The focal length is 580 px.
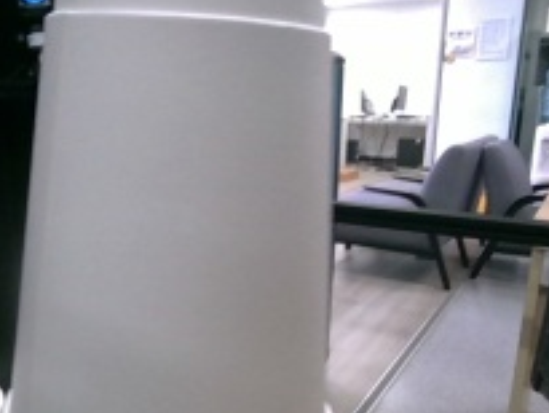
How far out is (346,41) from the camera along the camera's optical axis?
4.69 m

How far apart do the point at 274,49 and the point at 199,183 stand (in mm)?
29

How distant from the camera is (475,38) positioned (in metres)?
4.56

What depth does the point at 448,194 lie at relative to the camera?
3355 mm

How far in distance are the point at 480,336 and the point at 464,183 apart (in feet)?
3.32

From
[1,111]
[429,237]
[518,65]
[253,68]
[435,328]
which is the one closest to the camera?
[253,68]

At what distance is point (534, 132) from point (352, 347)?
2.90 m

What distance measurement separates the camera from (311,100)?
123 millimetres

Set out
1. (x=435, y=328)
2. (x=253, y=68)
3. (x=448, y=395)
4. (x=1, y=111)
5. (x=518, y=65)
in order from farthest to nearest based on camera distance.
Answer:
(x=518, y=65), (x=435, y=328), (x=448, y=395), (x=1, y=111), (x=253, y=68)

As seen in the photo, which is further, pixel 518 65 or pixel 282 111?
pixel 518 65

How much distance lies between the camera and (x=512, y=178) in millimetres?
3428

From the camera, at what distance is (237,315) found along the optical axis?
0.12 m

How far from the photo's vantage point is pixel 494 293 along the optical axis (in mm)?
3204

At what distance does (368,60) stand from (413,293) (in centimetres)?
219.9

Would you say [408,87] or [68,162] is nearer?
[68,162]

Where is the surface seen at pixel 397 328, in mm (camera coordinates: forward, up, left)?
(2675, -551, -543)

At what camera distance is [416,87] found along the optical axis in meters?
4.66

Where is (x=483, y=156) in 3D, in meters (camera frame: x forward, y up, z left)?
(3.450, 0.270, -1.150)

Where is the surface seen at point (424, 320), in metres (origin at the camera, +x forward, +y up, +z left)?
(2.789, -0.534, -0.687)

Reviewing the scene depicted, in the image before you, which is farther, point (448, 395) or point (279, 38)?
point (448, 395)

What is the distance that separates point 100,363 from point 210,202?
0.131ft

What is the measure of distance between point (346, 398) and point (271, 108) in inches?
80.57

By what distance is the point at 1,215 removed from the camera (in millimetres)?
1233
